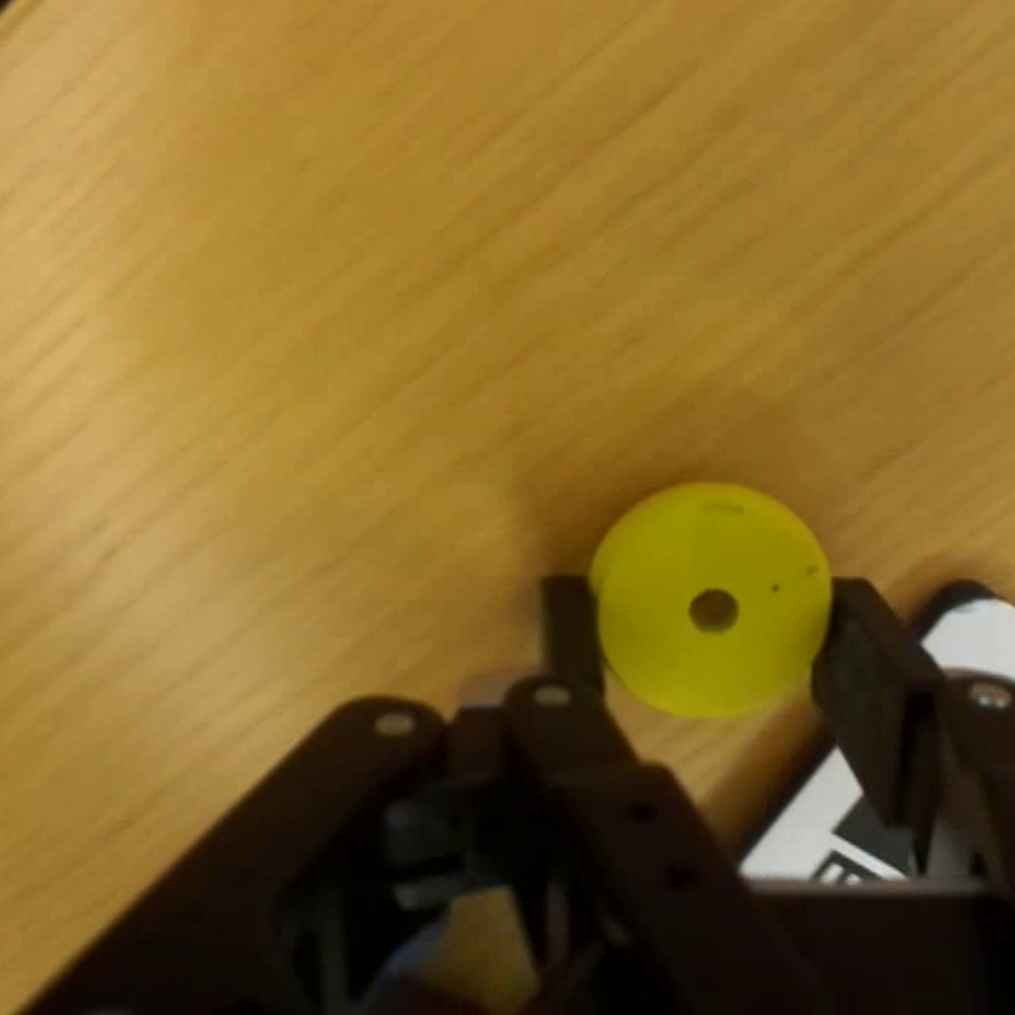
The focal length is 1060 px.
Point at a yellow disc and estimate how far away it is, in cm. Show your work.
Pixel: (708, 569)
Endpoints: (695, 484), (731, 714)
Size in pixels = √((731 − 695)² + (714 − 484)²) = 233 px
Physical size ≈ 3.6 cm
Distance = focal length × physical size / size in pixels = 1060 × 3.6 / 233 = 16.4 cm
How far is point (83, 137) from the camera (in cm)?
14.8
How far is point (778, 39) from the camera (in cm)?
14.6
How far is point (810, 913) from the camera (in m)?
0.09
